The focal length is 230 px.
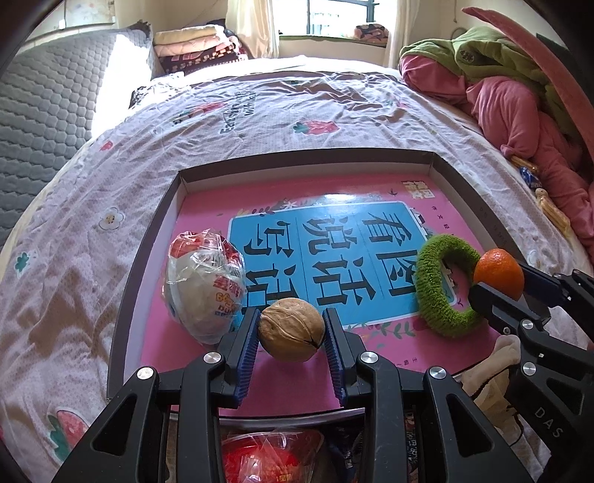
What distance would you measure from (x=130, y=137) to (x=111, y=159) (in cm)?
9.2

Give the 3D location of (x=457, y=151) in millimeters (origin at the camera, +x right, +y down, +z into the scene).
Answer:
(293, -184, 302)

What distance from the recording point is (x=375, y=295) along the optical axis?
0.481 feet

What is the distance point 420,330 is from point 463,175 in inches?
10.11

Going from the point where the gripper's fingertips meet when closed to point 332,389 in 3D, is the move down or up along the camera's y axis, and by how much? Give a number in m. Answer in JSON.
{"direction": "down", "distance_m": 0.041}

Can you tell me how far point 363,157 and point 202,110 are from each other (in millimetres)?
378

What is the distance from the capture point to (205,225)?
0.200 meters

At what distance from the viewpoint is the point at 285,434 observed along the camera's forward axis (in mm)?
73

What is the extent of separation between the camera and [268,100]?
409mm

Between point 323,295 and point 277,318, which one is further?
point 323,295

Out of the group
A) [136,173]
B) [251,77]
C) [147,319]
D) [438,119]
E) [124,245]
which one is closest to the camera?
[147,319]

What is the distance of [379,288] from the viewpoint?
5.89 inches

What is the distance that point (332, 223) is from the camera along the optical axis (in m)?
0.191

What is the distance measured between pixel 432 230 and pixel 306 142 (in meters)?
0.206

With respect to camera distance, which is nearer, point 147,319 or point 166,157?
point 147,319

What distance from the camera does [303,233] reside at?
0.607 feet

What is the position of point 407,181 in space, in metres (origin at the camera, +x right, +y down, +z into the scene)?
(0.127, -0.082, 0.226)

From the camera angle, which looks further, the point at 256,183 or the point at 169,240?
the point at 256,183

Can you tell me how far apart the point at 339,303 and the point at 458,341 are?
0.297ft

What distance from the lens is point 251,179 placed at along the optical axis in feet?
0.760

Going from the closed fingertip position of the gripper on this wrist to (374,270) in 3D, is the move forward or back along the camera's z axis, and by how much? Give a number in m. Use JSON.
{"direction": "forward", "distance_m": 0.029}

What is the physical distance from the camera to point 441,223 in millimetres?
186

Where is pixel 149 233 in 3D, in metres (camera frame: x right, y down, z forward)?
(-0.119, -0.018, 0.162)

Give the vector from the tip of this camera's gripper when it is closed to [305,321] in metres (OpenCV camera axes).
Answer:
(0.006, -0.004, -0.027)

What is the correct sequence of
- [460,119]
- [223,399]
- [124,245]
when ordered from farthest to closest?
[460,119] > [124,245] > [223,399]

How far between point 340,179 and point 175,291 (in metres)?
0.194

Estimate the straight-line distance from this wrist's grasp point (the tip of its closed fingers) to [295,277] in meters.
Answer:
0.035
